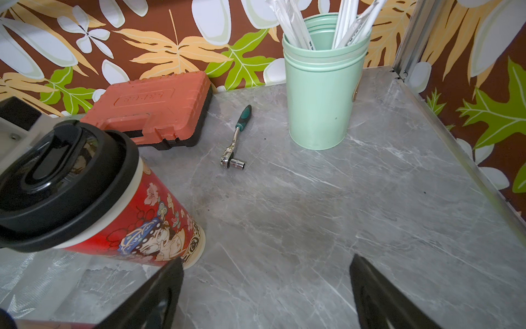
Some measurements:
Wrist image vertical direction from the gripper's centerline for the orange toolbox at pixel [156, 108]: up
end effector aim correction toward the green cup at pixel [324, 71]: right 0.072 m and up 0.082 m
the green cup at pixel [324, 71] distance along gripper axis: 0.180 m
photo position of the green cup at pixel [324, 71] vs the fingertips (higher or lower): higher
